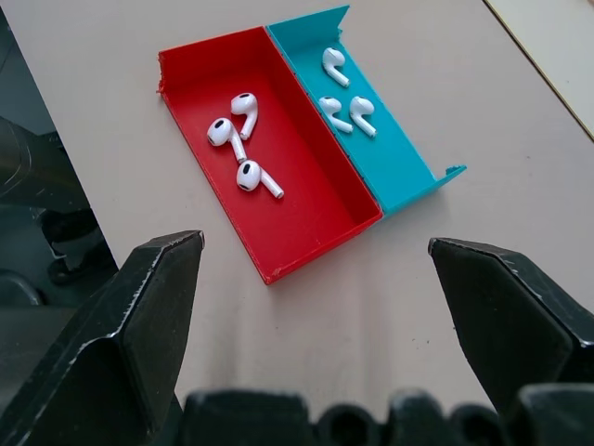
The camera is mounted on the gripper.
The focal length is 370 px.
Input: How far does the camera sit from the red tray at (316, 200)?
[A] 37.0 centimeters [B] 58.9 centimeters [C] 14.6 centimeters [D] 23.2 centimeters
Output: [D] 23.2 centimeters
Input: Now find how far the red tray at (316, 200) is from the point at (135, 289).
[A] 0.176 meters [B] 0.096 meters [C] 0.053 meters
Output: [A] 0.176 meters
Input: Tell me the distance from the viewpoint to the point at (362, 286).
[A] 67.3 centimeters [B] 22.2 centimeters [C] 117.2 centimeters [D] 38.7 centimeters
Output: [B] 22.2 centimeters
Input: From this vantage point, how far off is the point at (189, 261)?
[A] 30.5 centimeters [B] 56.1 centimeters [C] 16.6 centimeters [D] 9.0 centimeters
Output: [D] 9.0 centimeters
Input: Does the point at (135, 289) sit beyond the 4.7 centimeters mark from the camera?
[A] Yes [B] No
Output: [A] Yes
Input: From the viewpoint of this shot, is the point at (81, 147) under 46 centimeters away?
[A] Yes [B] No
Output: [A] Yes
